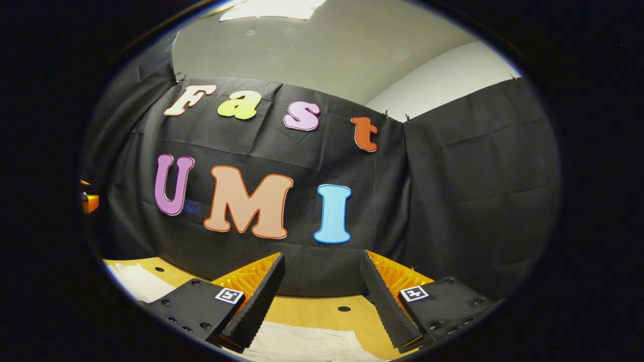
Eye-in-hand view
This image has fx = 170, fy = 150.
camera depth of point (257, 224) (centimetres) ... 61
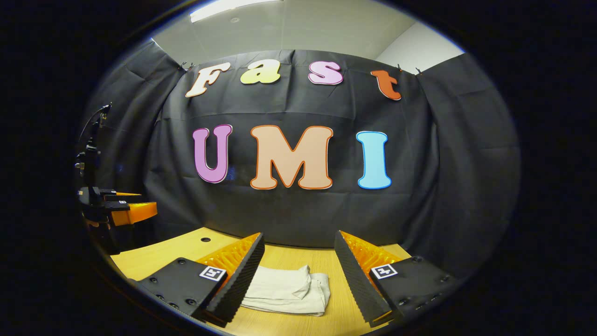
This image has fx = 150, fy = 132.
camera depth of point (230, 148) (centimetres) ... 59
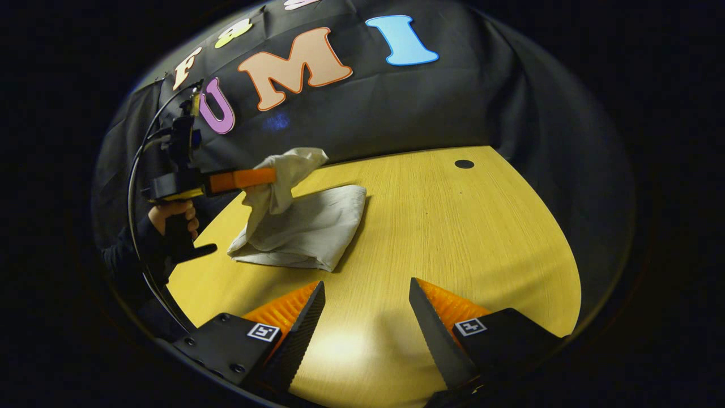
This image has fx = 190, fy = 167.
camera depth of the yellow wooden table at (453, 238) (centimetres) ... 27
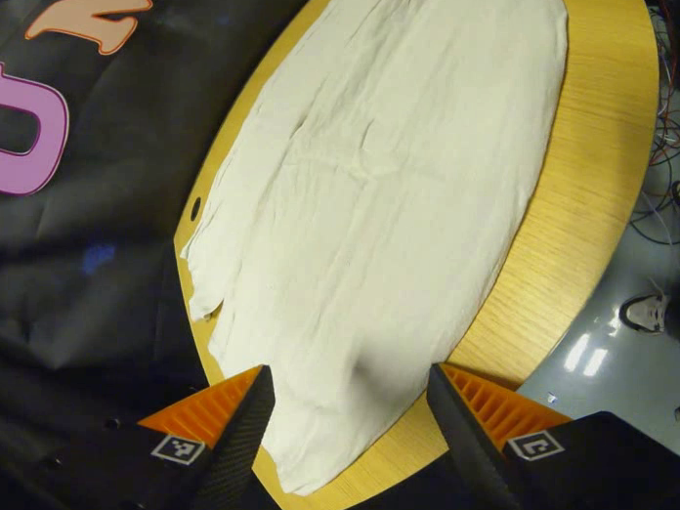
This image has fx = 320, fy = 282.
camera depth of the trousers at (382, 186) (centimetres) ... 18
